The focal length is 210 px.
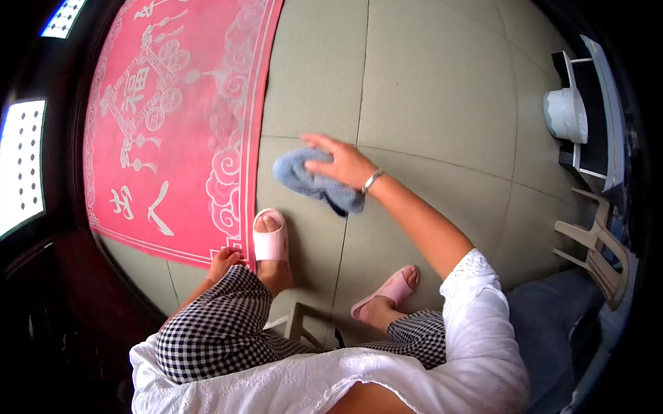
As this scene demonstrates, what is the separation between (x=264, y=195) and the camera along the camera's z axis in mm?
548

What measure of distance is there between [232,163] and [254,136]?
0.301ft

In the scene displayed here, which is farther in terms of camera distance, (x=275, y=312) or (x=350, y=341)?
(x=275, y=312)

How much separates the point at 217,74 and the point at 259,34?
0.535 feet

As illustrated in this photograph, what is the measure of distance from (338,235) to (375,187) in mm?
276

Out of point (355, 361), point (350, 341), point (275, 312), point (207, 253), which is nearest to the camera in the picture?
point (355, 361)

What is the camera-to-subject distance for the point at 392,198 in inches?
12.31

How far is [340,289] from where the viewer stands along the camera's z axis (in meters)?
0.620

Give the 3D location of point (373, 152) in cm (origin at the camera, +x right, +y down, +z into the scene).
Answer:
(13.0, -13.1, 52.1)

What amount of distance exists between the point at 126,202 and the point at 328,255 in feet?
2.514

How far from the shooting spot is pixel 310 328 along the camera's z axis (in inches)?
24.72

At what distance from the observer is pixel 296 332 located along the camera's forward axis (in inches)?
21.16

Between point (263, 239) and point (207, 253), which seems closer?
point (263, 239)

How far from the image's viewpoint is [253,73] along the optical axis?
0.464 m

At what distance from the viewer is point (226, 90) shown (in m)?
0.475

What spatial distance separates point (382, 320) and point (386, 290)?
0.299 feet

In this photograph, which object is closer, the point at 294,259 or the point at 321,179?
the point at 321,179

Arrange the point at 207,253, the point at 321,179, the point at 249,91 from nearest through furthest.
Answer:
the point at 321,179
the point at 249,91
the point at 207,253

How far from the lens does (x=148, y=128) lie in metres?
0.489

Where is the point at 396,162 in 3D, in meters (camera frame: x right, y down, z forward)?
(0.194, -0.107, 0.527)

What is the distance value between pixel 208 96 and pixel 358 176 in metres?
0.474

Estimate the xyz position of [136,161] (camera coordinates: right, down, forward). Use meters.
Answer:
(-0.632, -0.143, 0.508)

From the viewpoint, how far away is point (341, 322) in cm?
64.9
